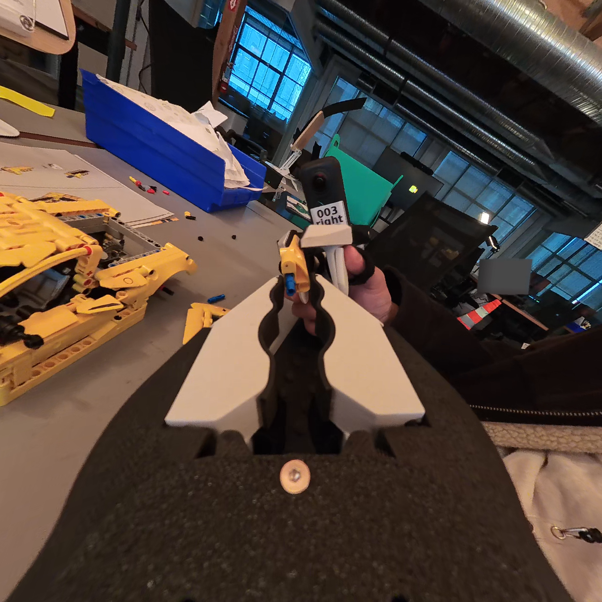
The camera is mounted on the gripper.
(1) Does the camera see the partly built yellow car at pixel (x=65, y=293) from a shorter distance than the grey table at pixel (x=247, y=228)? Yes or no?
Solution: Yes.
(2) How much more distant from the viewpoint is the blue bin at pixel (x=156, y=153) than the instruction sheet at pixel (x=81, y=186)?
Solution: It's 11.5 centimeters farther away.
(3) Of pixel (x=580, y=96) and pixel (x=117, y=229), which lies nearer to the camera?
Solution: Pixel (x=117, y=229) is closer.
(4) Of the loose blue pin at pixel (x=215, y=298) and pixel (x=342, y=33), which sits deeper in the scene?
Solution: The more distant is pixel (x=342, y=33).
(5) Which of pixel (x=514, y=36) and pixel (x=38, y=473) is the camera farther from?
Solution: Probably pixel (x=514, y=36).
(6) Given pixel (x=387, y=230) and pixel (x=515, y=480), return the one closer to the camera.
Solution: I'd say pixel (x=515, y=480).
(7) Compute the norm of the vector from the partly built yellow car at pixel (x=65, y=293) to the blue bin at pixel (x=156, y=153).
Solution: About 39.9 centimeters apart.
